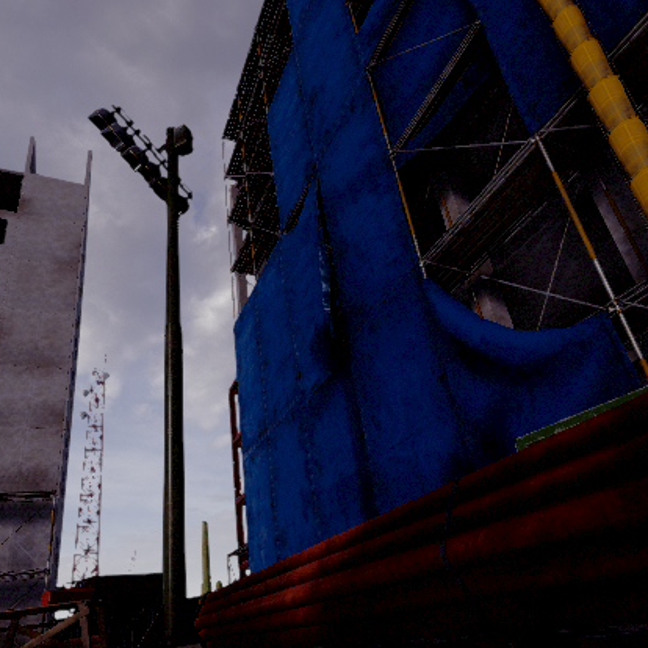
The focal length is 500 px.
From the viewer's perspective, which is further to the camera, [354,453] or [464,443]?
[354,453]

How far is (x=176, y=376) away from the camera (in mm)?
9287

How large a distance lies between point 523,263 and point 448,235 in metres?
2.25

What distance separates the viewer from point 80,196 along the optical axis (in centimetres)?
3928

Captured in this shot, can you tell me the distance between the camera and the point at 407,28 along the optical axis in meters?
16.0

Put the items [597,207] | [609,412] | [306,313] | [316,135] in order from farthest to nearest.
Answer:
[316,135] > [306,313] > [597,207] > [609,412]

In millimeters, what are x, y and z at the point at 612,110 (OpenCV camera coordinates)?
(4290, -3118, 7725)

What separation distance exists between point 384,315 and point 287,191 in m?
11.0

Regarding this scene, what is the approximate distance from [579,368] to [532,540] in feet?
24.0

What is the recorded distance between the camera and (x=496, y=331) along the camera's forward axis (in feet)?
31.4

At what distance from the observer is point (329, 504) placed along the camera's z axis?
15.9 m

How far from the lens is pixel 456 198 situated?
1510 cm

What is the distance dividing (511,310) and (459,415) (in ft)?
17.2

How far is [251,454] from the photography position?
23.8 meters

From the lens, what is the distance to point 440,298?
11650mm

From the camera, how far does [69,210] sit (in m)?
38.2

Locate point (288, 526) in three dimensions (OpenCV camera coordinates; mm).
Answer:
(-1352, 7909, 18721)

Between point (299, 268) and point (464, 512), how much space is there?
18.0 metres

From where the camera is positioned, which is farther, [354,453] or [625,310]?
[354,453]

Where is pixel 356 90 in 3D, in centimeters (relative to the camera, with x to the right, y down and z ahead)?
(111, -780, 1782)

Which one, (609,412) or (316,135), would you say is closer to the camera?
(609,412)

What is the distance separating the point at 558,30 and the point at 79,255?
114 feet

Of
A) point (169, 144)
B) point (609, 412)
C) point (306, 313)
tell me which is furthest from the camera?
point (306, 313)
